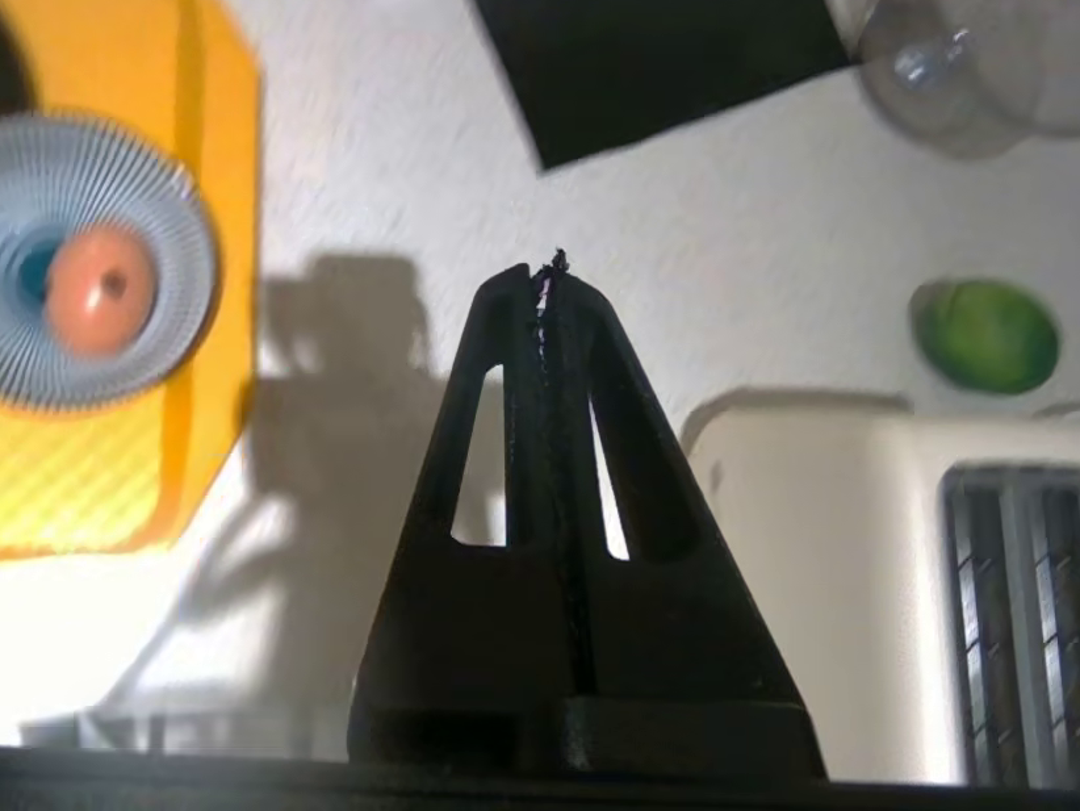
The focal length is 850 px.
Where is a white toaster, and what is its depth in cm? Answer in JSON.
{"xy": [925, 576], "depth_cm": 31.4}
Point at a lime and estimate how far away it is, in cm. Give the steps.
Location: (984, 333)
Opposite edges: (976, 391), (991, 279)
Apparent size = √((991 - 976)² + (391 - 279)²) = 113 px
Actual size ≈ 6.5 cm
Distance from the camera = focal length × actual size / apparent size = 850 × 6.5 / 113 = 48.9 cm
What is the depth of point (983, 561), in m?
0.329
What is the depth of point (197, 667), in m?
0.354
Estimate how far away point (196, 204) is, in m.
0.341
